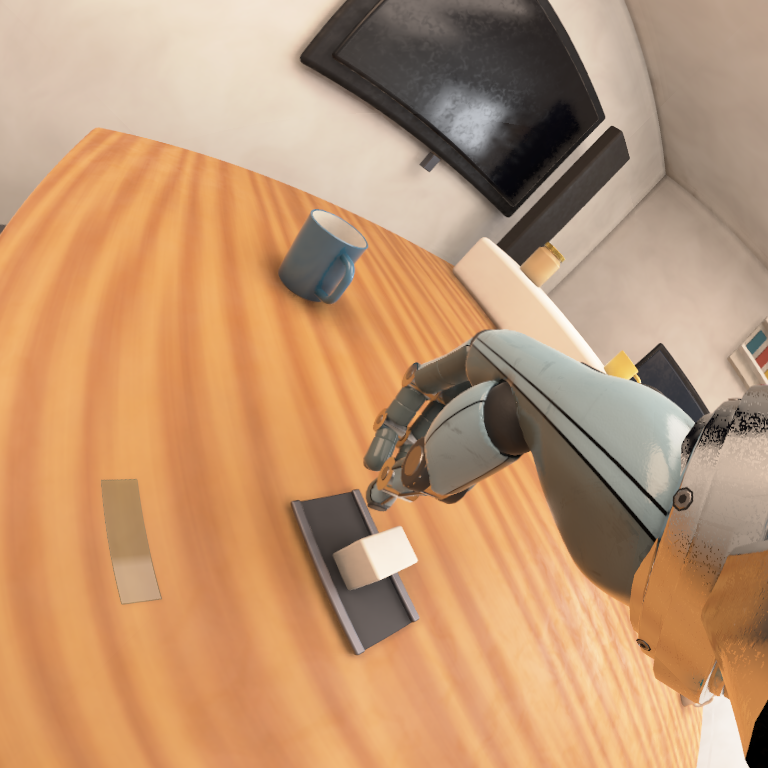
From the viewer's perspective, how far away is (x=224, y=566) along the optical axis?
0.176m

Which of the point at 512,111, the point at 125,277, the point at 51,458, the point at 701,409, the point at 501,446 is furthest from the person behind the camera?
the point at 701,409

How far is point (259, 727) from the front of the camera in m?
0.115

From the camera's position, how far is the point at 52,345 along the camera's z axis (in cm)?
17.2

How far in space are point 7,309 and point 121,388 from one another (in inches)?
5.28

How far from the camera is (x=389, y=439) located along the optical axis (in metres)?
0.201

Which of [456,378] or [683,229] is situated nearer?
[456,378]

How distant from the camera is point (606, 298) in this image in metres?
2.494

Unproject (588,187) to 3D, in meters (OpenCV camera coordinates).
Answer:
(1.089, -1.046, 1.403)

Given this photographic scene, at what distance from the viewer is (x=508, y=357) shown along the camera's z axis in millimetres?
112

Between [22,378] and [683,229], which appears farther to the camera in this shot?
[683,229]

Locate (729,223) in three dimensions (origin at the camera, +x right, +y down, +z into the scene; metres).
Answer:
(2.810, -1.305, 1.561)

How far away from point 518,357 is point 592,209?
9.362 ft

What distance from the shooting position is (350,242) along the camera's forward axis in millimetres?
440

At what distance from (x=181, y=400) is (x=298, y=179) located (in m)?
1.313

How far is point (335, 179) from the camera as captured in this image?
1282 millimetres

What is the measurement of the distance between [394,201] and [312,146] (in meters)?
0.514

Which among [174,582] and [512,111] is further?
[512,111]

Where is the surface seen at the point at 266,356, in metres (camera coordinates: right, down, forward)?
(-0.113, -0.026, 0.319)

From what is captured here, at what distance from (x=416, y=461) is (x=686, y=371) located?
9.913 feet

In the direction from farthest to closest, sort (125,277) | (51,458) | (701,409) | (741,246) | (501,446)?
1. (741,246)
2. (701,409)
3. (125,277)
4. (51,458)
5. (501,446)

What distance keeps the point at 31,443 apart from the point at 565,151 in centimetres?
223.3

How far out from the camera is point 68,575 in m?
0.108
